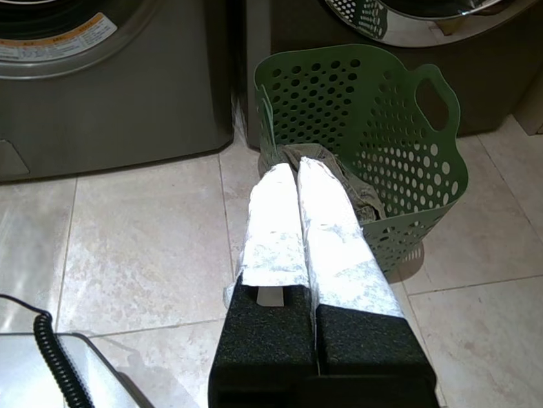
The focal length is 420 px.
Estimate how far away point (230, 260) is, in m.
0.879
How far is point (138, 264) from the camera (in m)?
0.873
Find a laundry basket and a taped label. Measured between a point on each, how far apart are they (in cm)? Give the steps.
Laundry basket: pixel (335, 92), depth ≈ 87.2 cm
Taped label: pixel (51, 48), depth ≈ 75.2 cm
Offset in the image plane ≈ 54.0 cm
Depth offset = 87.2 − 75.2 = 12.0 cm
Distance = √(offset in the image plane² + depth offset²) = √(54.0² + 12.0²) = 55.3 cm
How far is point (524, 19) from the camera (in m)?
0.822
